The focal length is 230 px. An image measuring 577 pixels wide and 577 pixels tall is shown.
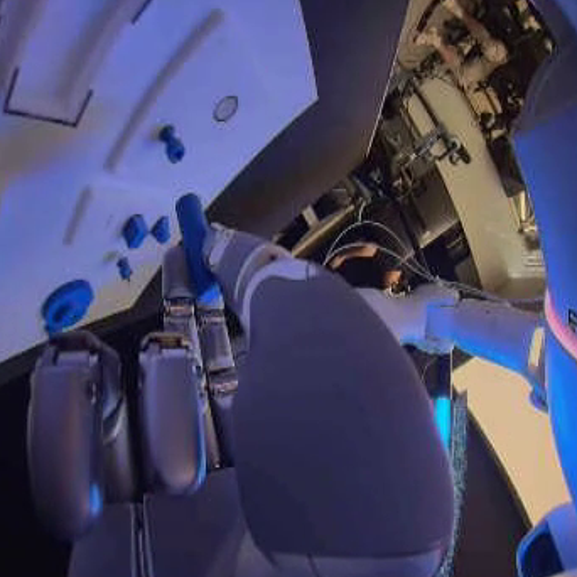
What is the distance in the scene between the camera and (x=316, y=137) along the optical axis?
13.01 inches

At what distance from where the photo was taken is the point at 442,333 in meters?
0.403

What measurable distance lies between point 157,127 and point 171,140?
0.013 metres

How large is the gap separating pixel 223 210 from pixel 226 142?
0.135 m

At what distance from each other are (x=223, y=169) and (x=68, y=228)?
0.165 m

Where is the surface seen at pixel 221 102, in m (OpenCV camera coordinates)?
(-0.047, -0.118, 0.152)

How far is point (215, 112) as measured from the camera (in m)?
0.156

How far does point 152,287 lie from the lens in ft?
1.194

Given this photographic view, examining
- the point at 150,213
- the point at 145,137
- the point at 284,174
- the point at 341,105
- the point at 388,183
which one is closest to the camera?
the point at 145,137

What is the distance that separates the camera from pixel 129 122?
0.360ft

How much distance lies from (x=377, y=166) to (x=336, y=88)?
449 mm

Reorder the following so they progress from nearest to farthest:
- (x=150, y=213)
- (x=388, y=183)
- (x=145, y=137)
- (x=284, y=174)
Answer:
(x=145, y=137) < (x=150, y=213) < (x=284, y=174) < (x=388, y=183)

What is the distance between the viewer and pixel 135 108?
0.107m

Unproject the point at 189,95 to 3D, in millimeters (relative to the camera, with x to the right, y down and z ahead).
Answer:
(-62, -108, 126)

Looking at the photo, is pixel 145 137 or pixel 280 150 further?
pixel 280 150

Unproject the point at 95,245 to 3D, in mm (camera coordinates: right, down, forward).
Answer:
(-178, -40, 162)

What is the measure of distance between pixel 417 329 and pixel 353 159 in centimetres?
37.5

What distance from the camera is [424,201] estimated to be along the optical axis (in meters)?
1.257

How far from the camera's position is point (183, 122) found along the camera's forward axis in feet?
0.461

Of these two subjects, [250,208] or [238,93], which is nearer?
[238,93]

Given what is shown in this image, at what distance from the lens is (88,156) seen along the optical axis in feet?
0.331

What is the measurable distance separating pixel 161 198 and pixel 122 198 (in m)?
0.043

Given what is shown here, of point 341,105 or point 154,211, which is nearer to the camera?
point 154,211
